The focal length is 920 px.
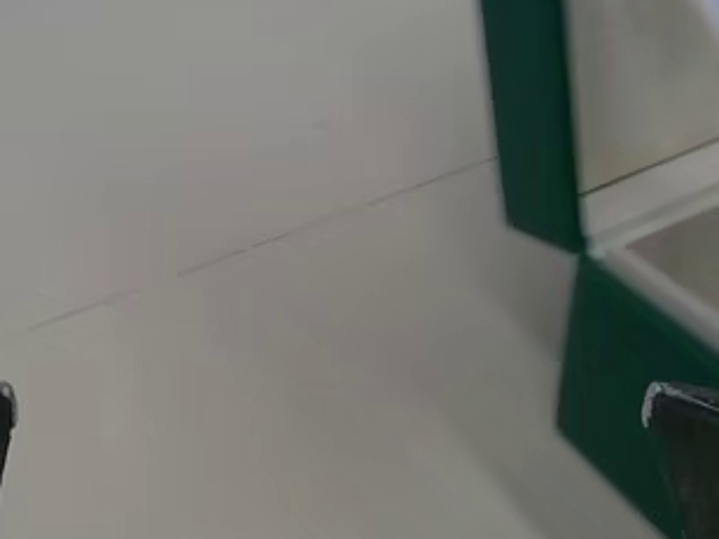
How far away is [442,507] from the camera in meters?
0.23

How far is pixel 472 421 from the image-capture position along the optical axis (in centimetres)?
25.5

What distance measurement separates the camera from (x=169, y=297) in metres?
0.30

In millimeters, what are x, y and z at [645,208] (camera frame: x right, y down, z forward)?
(70, -15, 239)

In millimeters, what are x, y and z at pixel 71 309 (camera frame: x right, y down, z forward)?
(-98, 14, 301)

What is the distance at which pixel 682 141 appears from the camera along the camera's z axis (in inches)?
10.21

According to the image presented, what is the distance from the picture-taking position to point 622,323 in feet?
0.69

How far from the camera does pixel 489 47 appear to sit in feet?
0.70

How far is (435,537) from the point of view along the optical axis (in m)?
0.23

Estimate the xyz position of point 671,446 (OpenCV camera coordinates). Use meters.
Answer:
(0.033, 0.019, 0.101)

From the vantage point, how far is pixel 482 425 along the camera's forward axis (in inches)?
9.97

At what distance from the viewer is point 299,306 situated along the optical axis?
0.30 metres
